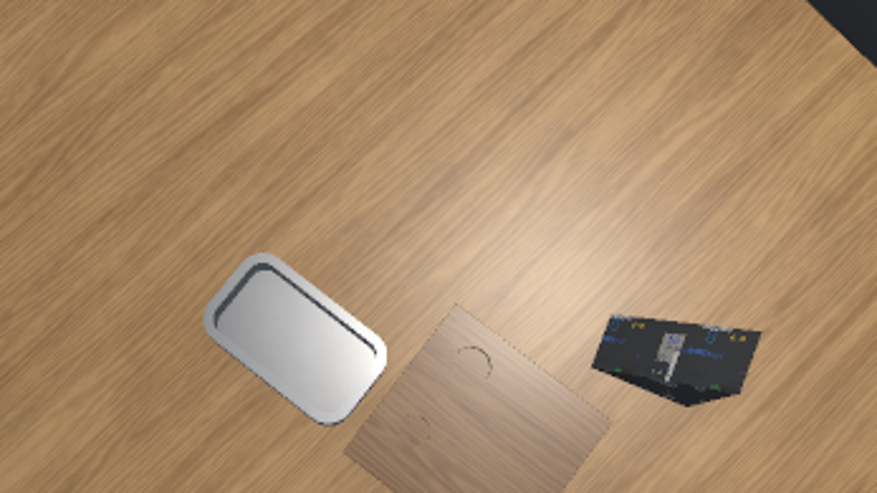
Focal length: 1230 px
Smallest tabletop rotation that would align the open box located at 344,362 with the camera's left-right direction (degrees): 38
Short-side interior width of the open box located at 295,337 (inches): 2.9
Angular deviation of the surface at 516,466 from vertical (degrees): 90
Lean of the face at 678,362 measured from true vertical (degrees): 32
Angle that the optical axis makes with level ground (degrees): 78
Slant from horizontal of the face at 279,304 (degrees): 0
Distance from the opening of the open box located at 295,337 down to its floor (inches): 1.4
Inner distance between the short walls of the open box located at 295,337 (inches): 5.4
